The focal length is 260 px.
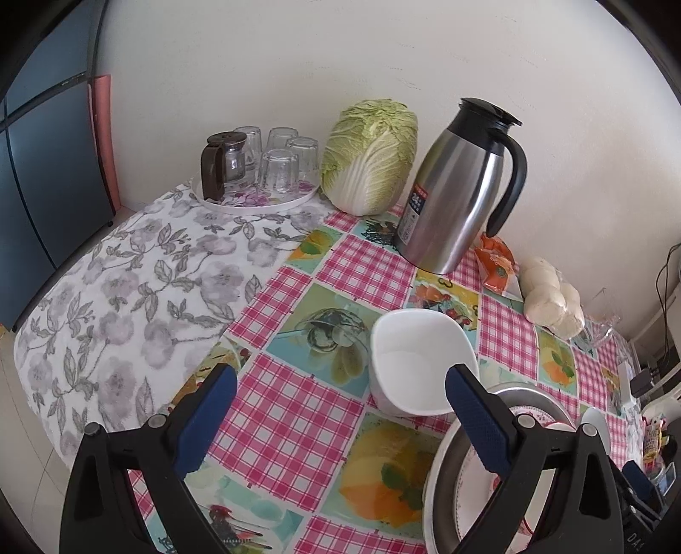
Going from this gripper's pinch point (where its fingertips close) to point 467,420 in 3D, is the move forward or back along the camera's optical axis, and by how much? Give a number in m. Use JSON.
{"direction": "back", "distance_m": 0.046}

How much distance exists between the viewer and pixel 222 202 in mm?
408

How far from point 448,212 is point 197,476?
426 mm

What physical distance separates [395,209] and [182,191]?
1.460 ft

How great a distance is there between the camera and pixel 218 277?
31.4cm

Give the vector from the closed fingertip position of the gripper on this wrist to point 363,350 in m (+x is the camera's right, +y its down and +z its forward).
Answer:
(0.027, 0.030, 0.157)

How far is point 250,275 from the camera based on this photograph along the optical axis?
12.95 inches

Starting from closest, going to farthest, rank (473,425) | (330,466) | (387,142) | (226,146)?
(473,425) → (330,466) → (387,142) → (226,146)

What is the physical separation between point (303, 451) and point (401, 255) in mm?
323

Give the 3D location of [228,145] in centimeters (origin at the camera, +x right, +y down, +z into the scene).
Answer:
(-19.3, -25.5, 37.2)

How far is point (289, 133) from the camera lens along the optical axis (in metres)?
0.475

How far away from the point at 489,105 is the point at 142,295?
0.513m

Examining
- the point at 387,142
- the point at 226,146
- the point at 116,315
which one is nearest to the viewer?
the point at 116,315

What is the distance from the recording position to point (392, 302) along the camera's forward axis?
0.338 metres

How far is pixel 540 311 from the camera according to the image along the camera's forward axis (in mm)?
341

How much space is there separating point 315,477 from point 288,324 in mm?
168

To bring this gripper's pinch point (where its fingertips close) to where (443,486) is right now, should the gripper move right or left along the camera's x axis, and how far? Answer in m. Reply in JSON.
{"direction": "right", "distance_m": 0.082}

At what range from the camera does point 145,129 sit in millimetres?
641

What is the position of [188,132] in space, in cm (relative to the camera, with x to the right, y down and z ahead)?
(-47.5, -50.3, 60.7)

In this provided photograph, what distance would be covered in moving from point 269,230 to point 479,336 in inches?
13.93

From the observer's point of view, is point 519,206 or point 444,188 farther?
point 519,206

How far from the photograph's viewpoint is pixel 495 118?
0.228 metres

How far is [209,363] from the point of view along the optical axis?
9.48 inches

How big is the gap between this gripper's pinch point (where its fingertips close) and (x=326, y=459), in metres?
0.139

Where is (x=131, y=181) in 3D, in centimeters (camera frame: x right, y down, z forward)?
(-100.7, -53.6, 87.7)

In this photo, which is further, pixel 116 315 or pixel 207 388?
pixel 116 315

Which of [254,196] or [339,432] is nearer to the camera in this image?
[339,432]
